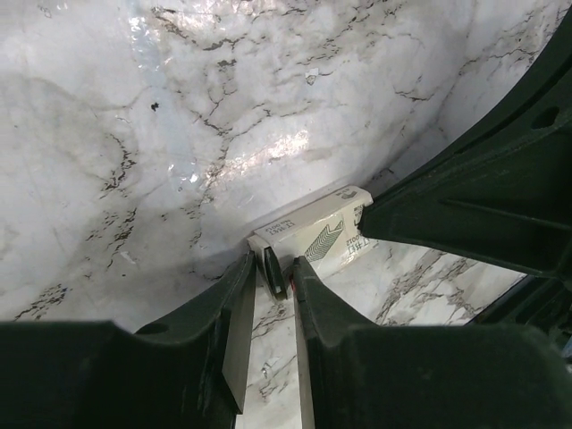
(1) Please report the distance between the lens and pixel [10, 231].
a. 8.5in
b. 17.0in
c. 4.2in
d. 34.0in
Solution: c.
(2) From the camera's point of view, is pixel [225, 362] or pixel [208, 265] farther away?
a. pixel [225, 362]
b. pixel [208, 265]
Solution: b.
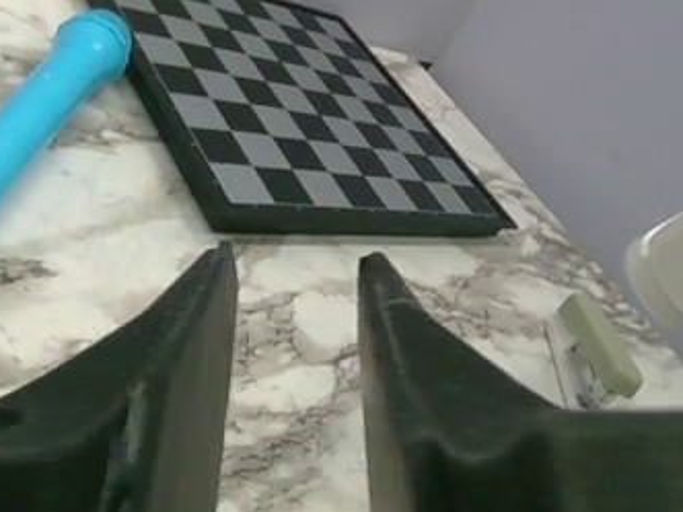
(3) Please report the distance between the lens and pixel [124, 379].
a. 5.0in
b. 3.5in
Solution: b.
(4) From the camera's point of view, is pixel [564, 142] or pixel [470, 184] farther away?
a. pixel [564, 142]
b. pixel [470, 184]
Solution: a.
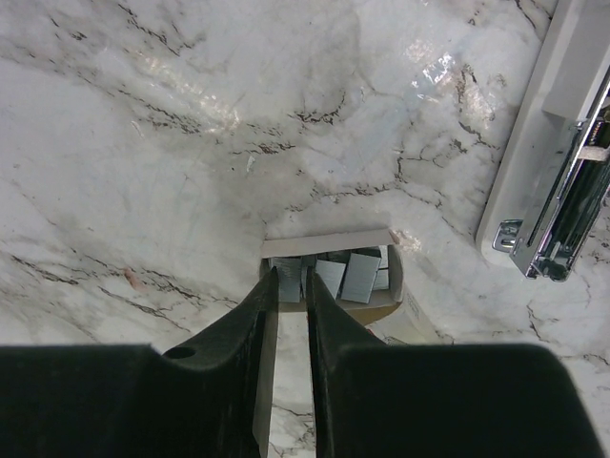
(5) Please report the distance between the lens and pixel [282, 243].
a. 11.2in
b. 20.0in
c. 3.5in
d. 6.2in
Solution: d.
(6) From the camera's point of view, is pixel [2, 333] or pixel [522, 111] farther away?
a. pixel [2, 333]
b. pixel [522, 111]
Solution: a.
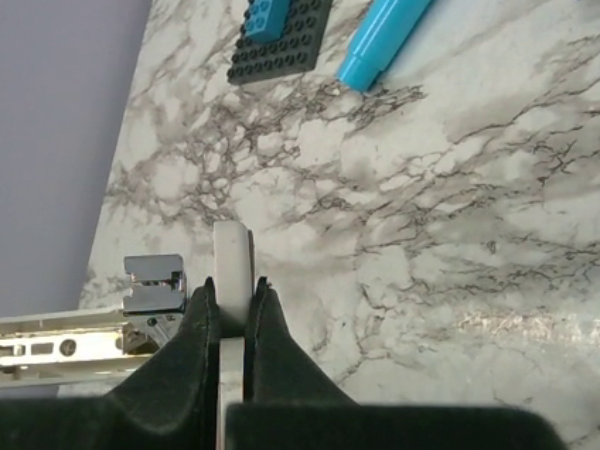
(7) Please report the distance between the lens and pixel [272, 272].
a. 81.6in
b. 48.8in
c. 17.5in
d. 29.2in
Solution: c.
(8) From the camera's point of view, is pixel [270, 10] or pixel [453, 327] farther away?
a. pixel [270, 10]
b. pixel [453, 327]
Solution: a.
